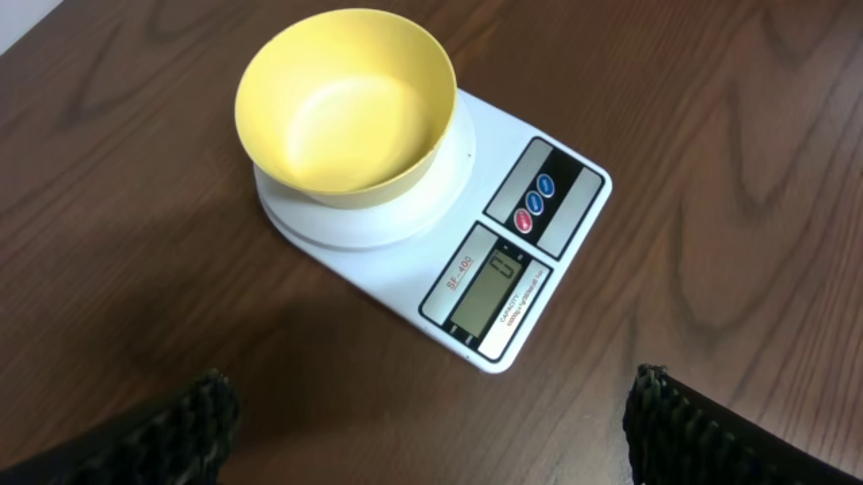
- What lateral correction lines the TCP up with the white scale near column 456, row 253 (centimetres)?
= right: 1.3
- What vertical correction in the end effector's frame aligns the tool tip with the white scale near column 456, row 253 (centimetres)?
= down: 5.0
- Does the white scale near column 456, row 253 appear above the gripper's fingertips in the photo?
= yes
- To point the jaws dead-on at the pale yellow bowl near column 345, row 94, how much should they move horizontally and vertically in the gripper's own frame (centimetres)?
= left: 5.7, up: 3.4
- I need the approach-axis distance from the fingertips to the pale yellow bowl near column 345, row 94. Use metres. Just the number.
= 0.222
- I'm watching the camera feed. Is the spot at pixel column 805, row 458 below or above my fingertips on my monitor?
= below
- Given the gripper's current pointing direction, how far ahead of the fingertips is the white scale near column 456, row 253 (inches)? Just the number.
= 6.4
